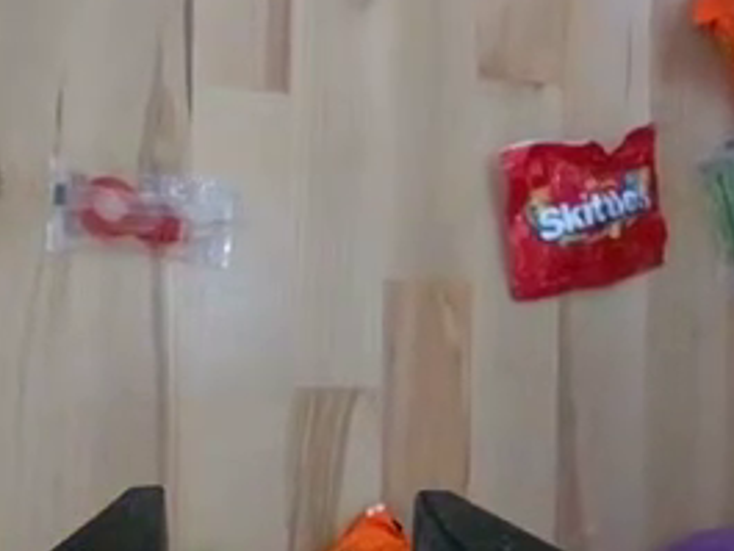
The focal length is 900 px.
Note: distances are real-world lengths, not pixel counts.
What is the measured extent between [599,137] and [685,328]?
0.332ft

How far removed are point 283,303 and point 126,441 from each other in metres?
0.091

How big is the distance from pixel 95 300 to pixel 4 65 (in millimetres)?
104

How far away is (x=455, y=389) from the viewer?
41.9cm

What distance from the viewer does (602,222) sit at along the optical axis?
17.08 inches

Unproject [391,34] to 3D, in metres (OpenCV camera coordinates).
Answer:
(0.009, -0.106, 0.420)

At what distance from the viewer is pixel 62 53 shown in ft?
1.208

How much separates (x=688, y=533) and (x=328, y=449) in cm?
18.9

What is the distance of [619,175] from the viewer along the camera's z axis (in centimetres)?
43.9

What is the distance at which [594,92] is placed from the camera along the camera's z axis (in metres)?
0.454

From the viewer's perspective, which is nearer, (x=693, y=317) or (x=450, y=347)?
(x=450, y=347)

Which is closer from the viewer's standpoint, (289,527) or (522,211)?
(289,527)

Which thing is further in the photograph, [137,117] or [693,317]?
[693,317]

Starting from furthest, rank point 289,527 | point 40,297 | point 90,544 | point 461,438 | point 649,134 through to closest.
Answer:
point 649,134, point 461,438, point 289,527, point 40,297, point 90,544

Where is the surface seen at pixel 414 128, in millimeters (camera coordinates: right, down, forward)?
(19, -65, 421)

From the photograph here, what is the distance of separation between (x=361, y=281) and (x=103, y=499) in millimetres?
148

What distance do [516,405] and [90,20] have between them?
25.5 cm

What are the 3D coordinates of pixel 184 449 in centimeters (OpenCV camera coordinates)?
(-7.8, 7.5, 37.3)

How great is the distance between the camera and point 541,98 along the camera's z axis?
17.48 inches

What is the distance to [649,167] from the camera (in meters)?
0.446

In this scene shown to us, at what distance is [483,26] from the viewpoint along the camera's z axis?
0.436 m

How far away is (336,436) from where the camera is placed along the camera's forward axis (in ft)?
1.305

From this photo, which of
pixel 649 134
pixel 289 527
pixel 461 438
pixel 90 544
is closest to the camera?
pixel 90 544
